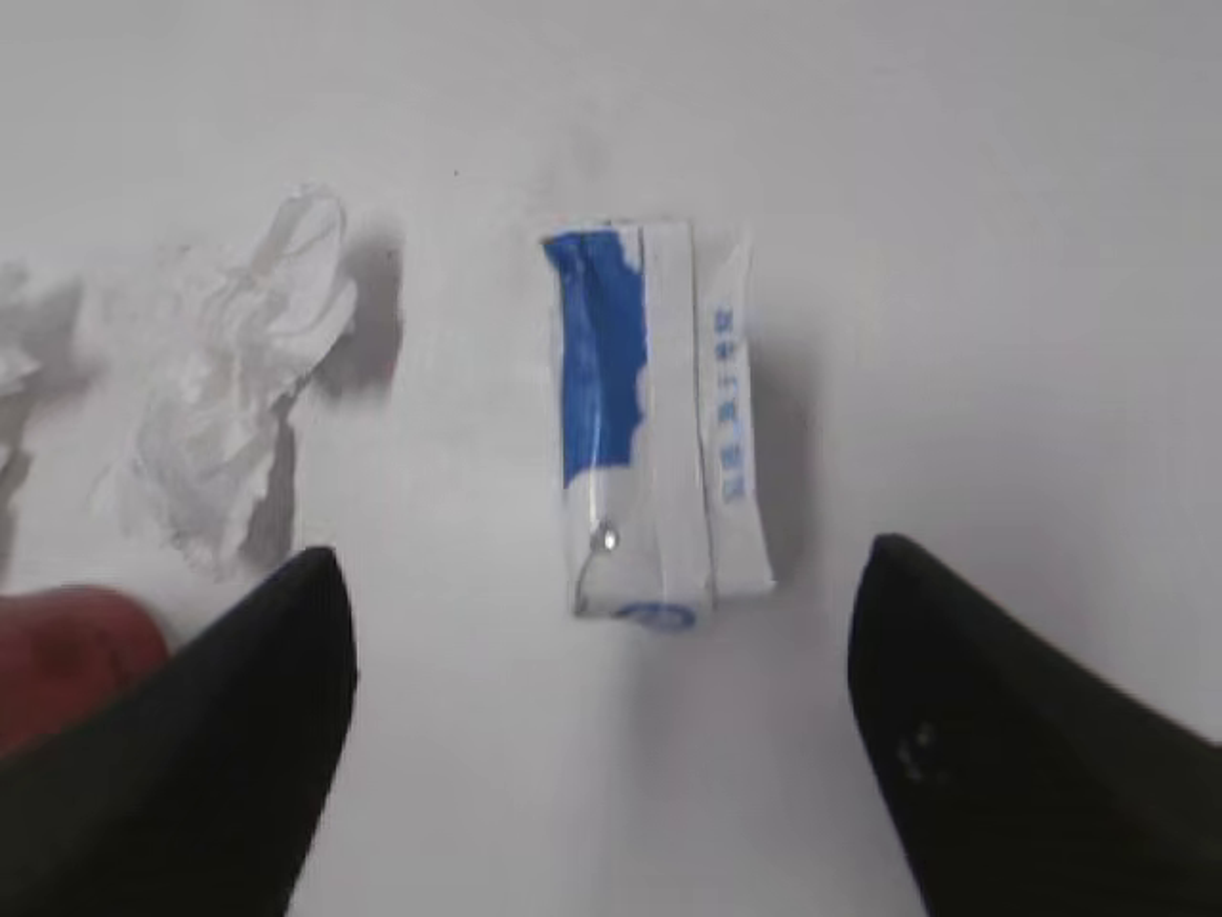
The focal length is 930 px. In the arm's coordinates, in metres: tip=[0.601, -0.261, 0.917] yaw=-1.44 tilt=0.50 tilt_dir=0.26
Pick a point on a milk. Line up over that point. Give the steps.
Milk: pixel (653, 440)
Where the gripper would land: (615, 595)
Gap right in the image ≈ 0.006 m
Gap up in the image ≈ 0.024 m
Image right, in the arm's axes = (cos(yaw), sin(yaw)) = (cos(-1.44), sin(-1.44)) = (0.130, -0.991)
Image up, in the arm's axes = (-sin(yaw), cos(yaw)) = (0.991, 0.130)
Move = gap right × image right + gap up × image up = 0.006 × (0.130, -0.991) + 0.024 × (0.991, 0.130) = (0.025, -0.003) m
Goal = tip + move = (0.601, -0.261) + (0.025, -0.003) = (0.626, -0.264) m
Length of the move = √(0.025² + (-0.003)²) = 0.025 m
Lined up already (within 0.02 m)? 0.025 ≥ 0.02, so no
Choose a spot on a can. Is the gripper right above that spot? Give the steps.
Can: pixel (58, 660)
Where the gripper would land: (615, 595)
Gap right in the image ≈ -0.126 m
Gap up in the image ≈ -0.021 m
Image right, in the arm's axes = (cos(yaw), sin(yaw)) = (cos(-1.44), sin(-1.44)) = (0.130, -0.991)
Image up, in the arm's axes = (-sin(yaw), cos(yaw)) = (0.991, 0.130)
Move = gap right × image right + gap up × image up = -0.126 × (0.130, -0.991) + (-0.021) × (0.991, 0.130) = (-0.037, 0.122) m
Goal = tip + move = (0.601, -0.261) + (-0.037, 0.122) = (0.564, -0.139) m
Length of the move = √((-0.037)² + 0.122²) = 0.127 m
Lined up (within 0.02 m)? 0.127 ≥ 0.02, so no
